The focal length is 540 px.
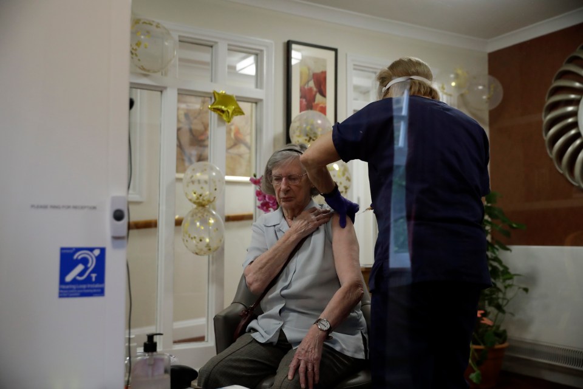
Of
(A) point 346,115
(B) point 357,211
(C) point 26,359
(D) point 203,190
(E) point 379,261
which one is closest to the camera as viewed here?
(C) point 26,359

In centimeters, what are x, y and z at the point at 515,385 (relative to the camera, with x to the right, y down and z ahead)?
(121, 103, 292)

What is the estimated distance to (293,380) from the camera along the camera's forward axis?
1.46 m

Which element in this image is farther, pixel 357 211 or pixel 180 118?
pixel 180 118

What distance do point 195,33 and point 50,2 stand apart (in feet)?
6.90

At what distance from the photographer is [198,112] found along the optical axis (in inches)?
115

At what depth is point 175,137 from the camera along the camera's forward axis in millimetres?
2832

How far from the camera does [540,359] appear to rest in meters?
2.95

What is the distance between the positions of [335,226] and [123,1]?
973 mm

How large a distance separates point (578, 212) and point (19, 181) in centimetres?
269

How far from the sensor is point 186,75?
2.87 meters

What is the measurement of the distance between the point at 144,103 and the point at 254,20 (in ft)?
2.62

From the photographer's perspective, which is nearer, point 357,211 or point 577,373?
point 357,211

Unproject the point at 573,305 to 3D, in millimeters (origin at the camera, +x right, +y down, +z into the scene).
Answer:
(1477, 580, 2824)

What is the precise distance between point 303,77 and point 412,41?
0.67 m

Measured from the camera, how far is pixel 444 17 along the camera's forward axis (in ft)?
9.40

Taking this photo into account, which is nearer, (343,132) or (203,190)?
(343,132)

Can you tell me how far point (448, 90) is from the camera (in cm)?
311

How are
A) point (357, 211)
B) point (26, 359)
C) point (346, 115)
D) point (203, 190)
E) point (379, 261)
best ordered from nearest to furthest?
1. point (26, 359)
2. point (379, 261)
3. point (357, 211)
4. point (203, 190)
5. point (346, 115)

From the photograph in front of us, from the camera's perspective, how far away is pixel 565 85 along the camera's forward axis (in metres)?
2.91

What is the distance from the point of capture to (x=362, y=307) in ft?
5.77

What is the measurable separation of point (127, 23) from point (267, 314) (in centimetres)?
102

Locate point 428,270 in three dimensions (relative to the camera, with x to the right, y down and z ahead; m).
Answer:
(0.29, 0.16, 1.13)
